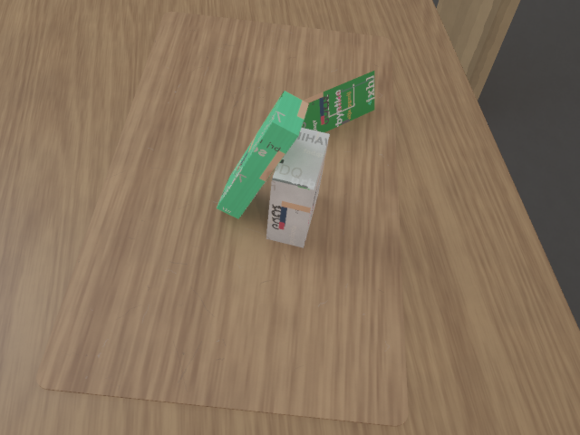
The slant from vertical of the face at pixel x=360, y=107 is 17°.
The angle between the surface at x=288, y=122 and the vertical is 70°.
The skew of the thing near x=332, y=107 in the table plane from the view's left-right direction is 36°.
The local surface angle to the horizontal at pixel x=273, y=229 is 90°.
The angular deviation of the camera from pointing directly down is 38°.
